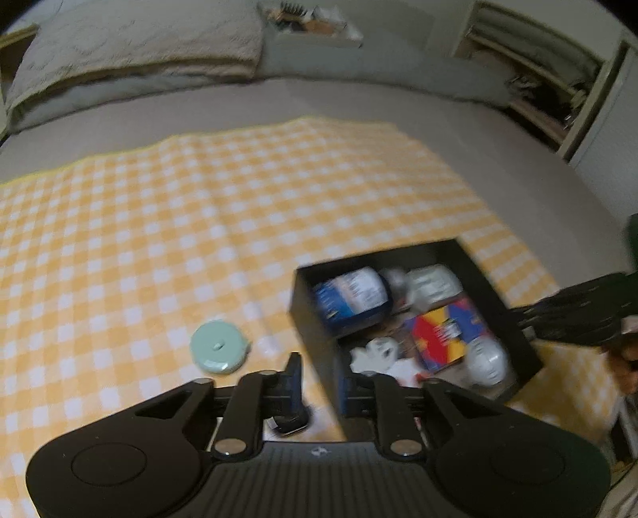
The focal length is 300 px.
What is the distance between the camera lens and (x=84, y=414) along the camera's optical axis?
0.175 m

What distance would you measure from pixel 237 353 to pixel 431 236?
0.312 m

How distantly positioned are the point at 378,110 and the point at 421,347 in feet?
2.285

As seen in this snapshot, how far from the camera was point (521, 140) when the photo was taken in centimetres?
89.7

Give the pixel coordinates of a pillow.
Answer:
(139,40)

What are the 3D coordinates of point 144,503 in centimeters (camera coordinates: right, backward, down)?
(-3.2, -3.7, 3.9)

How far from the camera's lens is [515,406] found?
0.262 meters

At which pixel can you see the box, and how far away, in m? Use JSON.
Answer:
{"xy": [311, 314], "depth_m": 0.228}

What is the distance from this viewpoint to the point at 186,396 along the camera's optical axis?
86mm

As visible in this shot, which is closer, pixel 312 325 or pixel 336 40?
pixel 312 325

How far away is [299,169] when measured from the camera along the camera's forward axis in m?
0.441

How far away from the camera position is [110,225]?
0.306 metres

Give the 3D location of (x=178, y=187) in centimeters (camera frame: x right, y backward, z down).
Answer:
(-19.8, -37.0, -14.7)

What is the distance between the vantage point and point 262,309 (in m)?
0.288

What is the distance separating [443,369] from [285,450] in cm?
26.1

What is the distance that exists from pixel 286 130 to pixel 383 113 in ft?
1.149

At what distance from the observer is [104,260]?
0.276 m

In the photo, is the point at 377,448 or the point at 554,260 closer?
the point at 377,448

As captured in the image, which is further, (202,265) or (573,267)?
(573,267)

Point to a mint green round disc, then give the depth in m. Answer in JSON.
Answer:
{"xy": [218, 348], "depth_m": 0.243}
